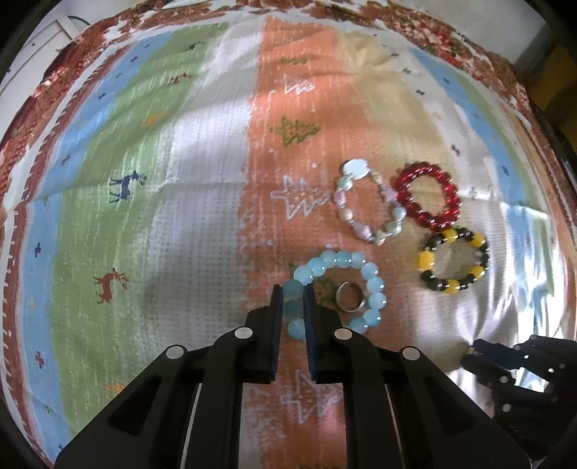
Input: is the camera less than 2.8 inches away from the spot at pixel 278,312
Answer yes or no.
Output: no
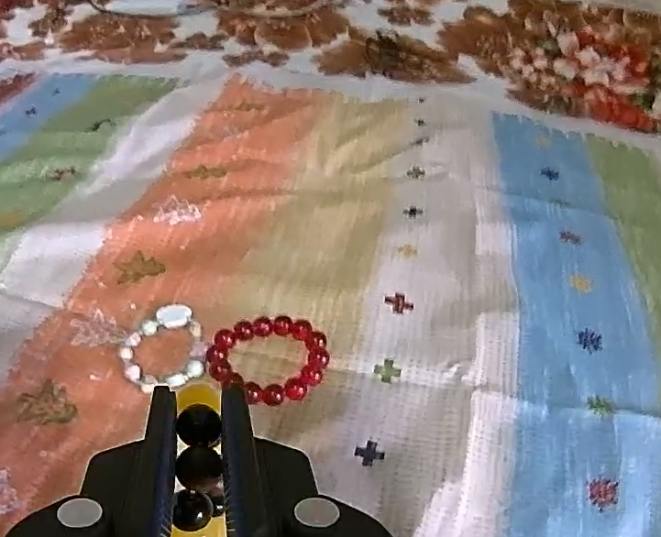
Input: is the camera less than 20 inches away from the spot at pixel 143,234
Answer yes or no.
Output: yes
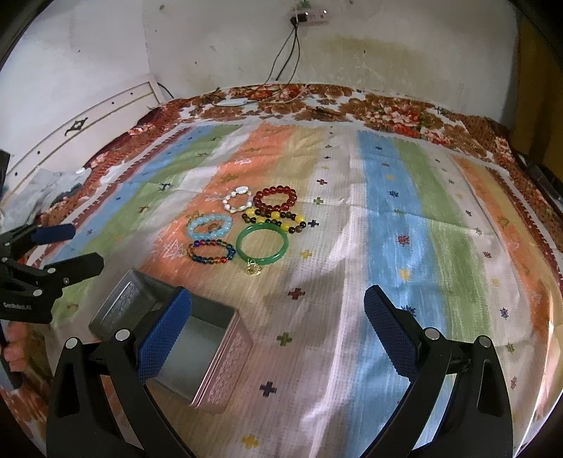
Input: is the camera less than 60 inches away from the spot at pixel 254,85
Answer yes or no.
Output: yes
